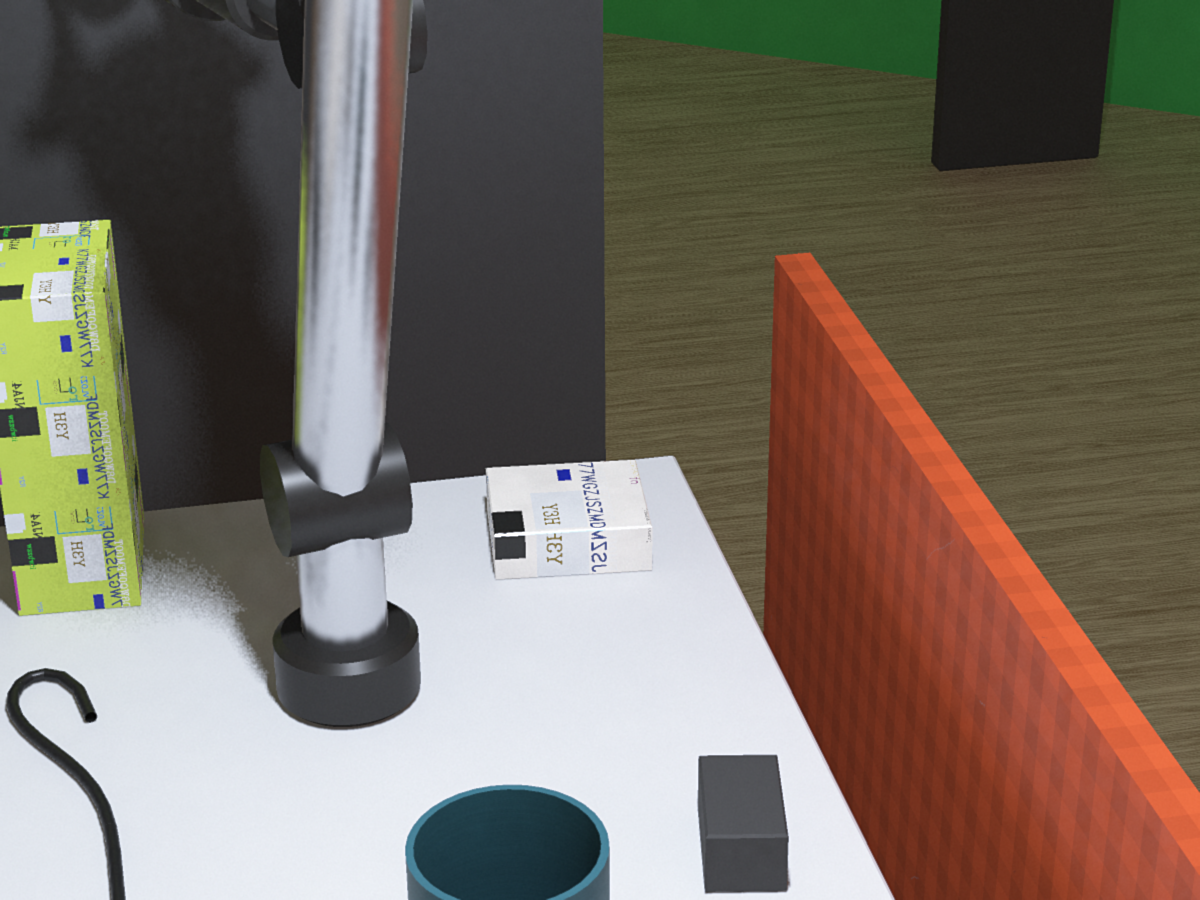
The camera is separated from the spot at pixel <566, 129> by 1.466 metres.
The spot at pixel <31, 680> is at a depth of 1.111 metres.
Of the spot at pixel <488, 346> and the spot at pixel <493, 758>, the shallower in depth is the spot at pixel <493, 758>.
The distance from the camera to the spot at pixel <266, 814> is 1.023 metres.
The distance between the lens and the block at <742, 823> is 0.967 metres.
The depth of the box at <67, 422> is 1.121 metres.
